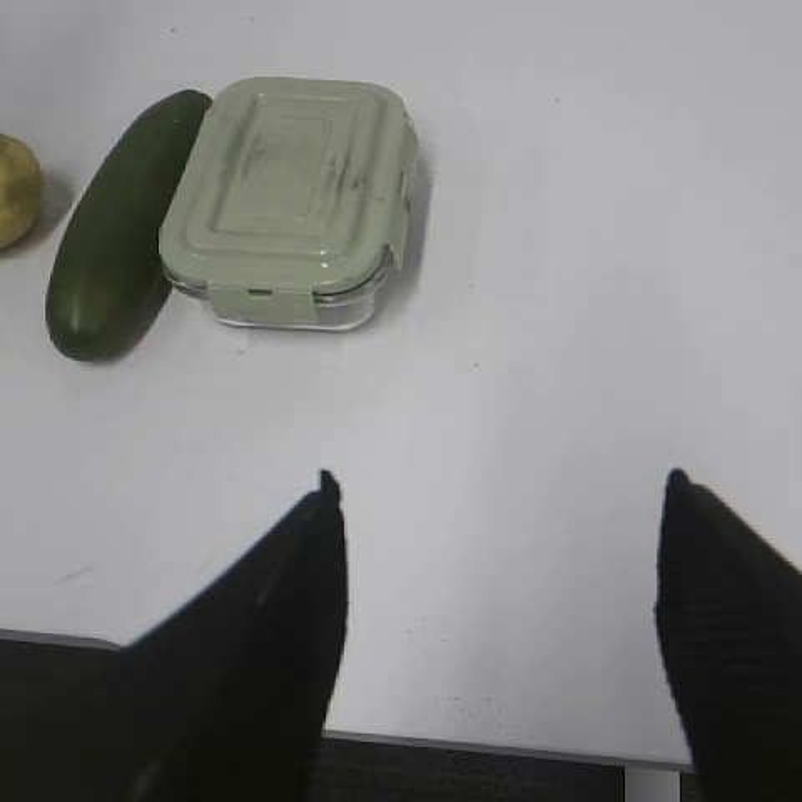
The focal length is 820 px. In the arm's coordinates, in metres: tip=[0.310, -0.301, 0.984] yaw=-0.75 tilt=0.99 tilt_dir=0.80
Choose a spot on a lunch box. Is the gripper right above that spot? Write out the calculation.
Lunch box: pixel (289, 191)
Spot straight below the gripper: (474, 755)
Error right in the picture ≈ -0.089 m
Error up in the picture ≈ 0.235 m
Picture right, in the arm's axes = (cos(yaw), sin(yaw)) = (cos(-0.75), sin(-0.75)) = (0.732, -0.682)
Picture up, in the arm's axes = (-sin(yaw), cos(yaw)) = (0.682, 0.732)
Move = error right × picture right + error up × picture up = -0.089 × (0.732, -0.682) + 0.235 × (0.682, 0.732) = (0.095, 0.233) m
Goal = tip + move = (0.310, -0.301) + (0.095, 0.233) = (0.405, -0.068) m
Length of the move = √(0.095² + 0.233²) = 0.252 m
Lined up (within 0.02 m)? 0.252 ≥ 0.02, so no
